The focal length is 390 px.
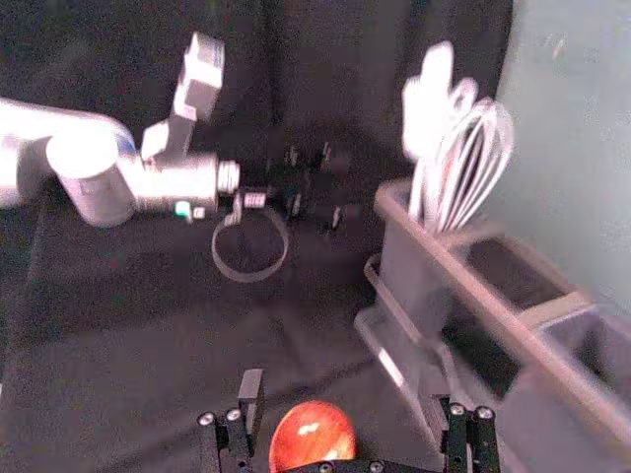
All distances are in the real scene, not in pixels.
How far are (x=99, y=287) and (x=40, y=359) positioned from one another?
10.0 centimetres

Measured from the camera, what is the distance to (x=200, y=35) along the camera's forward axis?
0.69 meters

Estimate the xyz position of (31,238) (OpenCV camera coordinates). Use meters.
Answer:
(-0.573, 0.003, 0.777)

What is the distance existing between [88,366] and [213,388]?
0.13 metres

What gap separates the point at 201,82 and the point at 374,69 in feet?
2.10

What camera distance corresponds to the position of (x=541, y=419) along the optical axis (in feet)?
0.69

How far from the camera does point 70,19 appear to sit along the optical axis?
62.2 centimetres

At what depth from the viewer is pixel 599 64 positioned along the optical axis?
0.66m

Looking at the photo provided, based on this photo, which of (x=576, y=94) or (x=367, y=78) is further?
(x=367, y=78)

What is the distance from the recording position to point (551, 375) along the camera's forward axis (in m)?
0.19

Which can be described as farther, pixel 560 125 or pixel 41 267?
pixel 560 125

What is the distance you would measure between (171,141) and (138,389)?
22.5 centimetres

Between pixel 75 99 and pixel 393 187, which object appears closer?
pixel 393 187

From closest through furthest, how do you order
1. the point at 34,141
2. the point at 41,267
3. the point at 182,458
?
the point at 182,458 → the point at 34,141 → the point at 41,267

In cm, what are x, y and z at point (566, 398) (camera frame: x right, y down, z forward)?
(11.8, 7.6, 18.1)

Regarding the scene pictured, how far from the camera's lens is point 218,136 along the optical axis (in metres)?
0.82

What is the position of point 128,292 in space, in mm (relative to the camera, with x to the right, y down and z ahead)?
(-215, 63, 445)

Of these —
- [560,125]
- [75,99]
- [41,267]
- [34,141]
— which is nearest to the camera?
[34,141]

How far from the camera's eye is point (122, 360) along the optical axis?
0.37m

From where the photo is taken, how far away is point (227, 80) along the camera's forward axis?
2.472 ft

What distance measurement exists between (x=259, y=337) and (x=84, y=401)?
164 mm

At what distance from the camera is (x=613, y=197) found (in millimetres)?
694

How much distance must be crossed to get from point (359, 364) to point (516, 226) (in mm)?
701
